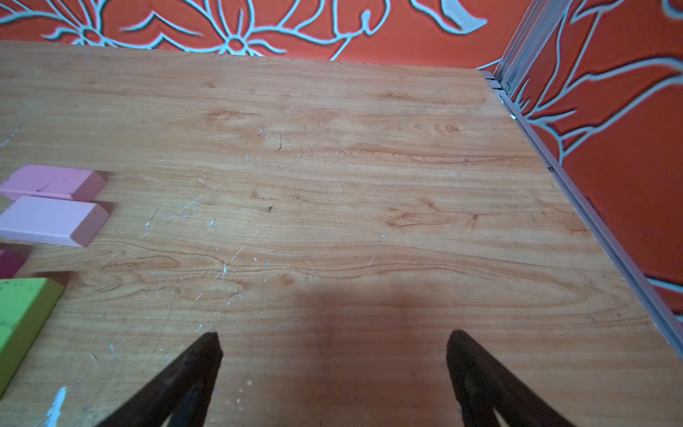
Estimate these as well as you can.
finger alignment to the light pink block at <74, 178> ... left 8.7 inches, up 0.7 inches
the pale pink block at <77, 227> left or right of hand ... left
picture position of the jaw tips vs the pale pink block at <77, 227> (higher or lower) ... lower
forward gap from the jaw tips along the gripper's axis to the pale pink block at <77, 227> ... 3.5 inches
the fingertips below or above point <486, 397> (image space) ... above
